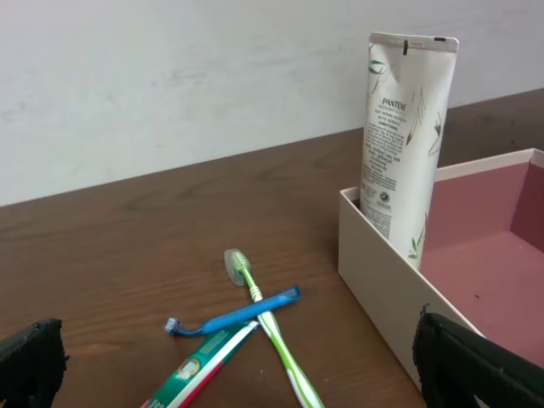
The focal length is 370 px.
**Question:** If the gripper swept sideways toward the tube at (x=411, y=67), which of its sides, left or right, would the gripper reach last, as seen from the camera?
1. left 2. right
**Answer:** 2

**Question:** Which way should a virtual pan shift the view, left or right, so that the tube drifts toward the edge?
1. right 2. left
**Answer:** 2

